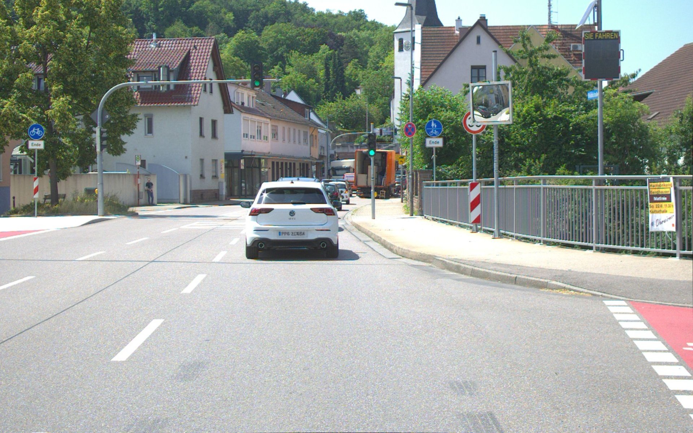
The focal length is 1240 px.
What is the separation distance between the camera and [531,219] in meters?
24.9

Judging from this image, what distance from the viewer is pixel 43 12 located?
53.4 metres

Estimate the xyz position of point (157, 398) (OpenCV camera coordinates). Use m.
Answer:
(-1.34, 1.32, 8.86)

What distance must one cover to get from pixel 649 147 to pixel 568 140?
3.00 m

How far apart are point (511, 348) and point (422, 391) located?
2.25 m

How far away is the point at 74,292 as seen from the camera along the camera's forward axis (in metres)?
16.6

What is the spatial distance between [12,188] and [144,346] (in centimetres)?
5021

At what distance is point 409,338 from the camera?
11885mm

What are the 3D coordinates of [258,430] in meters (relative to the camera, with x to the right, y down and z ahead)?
(-0.53, 1.34, 7.63)

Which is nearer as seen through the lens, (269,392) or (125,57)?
(269,392)

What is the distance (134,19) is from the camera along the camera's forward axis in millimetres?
53092

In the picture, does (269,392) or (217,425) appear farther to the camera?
(269,392)

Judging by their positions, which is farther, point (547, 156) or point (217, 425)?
point (547, 156)

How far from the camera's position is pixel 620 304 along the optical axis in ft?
48.3

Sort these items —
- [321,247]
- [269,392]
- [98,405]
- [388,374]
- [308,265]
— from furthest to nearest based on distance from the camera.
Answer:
[321,247] > [308,265] > [388,374] > [269,392] > [98,405]

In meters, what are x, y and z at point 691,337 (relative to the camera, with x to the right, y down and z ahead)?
(3.38, 1.21, 12.02)

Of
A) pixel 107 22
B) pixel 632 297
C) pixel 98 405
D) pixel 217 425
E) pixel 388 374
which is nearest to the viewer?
pixel 217 425

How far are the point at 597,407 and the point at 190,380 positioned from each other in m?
3.13

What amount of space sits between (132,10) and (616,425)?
4787 cm

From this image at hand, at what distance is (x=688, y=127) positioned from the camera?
48821 mm

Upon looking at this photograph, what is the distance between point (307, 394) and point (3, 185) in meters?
52.1

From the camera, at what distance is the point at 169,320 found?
13.4 m

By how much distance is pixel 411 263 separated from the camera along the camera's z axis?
21197 mm
